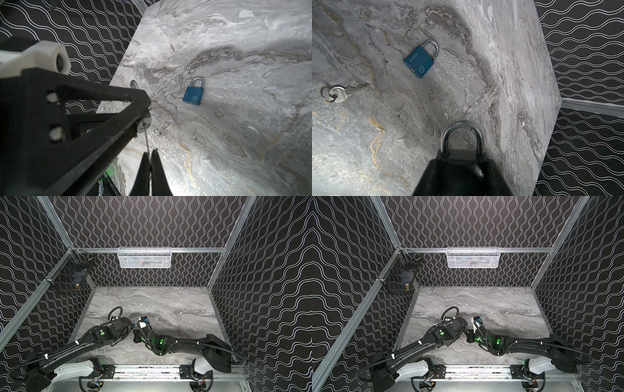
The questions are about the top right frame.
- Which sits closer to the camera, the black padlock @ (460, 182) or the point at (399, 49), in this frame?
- the black padlock @ (460, 182)
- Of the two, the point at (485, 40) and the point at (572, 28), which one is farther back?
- the point at (572, 28)
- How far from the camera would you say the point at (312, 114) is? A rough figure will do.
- around 16 cm
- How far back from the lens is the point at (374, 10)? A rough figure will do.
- around 18 cm
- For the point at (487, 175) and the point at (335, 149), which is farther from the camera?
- the point at (335, 149)
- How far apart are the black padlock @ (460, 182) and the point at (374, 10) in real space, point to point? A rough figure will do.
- around 22 cm
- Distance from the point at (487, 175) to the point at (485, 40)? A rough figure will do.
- around 30 cm
